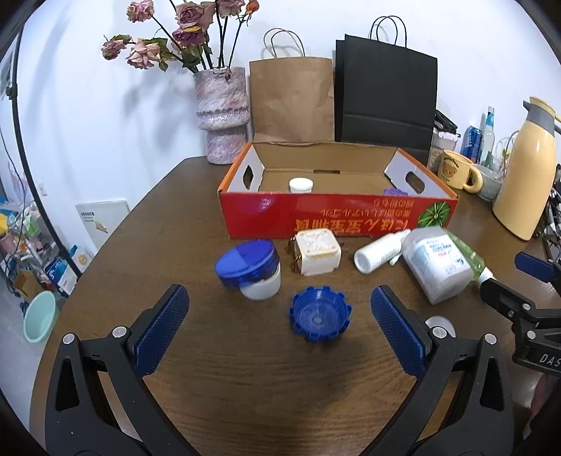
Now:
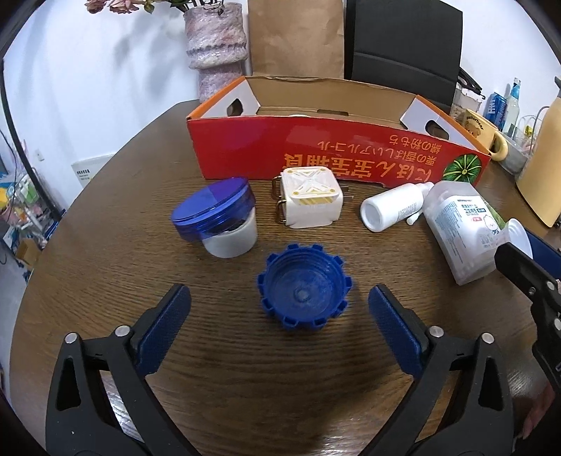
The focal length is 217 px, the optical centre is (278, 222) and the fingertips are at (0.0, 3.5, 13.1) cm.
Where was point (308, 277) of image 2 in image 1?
[321, 308]
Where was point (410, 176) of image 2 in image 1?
[391, 227]
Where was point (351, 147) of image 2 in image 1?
[345, 212]
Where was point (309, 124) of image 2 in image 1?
[313, 196]
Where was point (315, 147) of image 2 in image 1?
[318, 213]
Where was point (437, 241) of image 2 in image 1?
[413, 274]
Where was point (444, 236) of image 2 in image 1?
[418, 270]
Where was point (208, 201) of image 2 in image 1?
[246, 261]
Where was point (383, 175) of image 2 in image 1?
[370, 229]
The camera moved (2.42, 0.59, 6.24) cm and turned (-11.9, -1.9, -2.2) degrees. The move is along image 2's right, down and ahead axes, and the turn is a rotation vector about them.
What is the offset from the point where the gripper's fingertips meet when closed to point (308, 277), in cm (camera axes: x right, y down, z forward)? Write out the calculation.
Same point in image 1: (321, 308)
Lens distortion: too large to triangulate
Depth ≈ 13.4 cm
Right of the camera = (x - centre x) × depth / focal length = (308 - 278) × 13.4 / 217 = 1.9 cm
Down from the camera = (y - centre y) × depth / focal length = (277 - 222) × 13.4 / 217 = 3.4 cm
From the fingertips = (right, down, depth) - fingertips = (1.9, 3.4, 13.4) - (0.0, 3.5, 13.1) = (1.9, -0.1, 0.3) cm
Would the fingertips close on that exact spot? yes
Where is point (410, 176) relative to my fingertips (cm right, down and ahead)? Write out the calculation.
Same point in image 1: (391, 227)
Lens distortion: too large to triangulate
Depth ≈ 18.6 cm
Right of the camera ≈ 13.3 cm
Down from the camera ≈ -4.6 cm
From the fingertips = (right, down, depth) - fingertips = (13.3, -4.6, 18.6) - (0.0, 3.5, 13.1) = (13.3, -8.1, 5.5) cm
Would the fingertips close on that exact spot? no
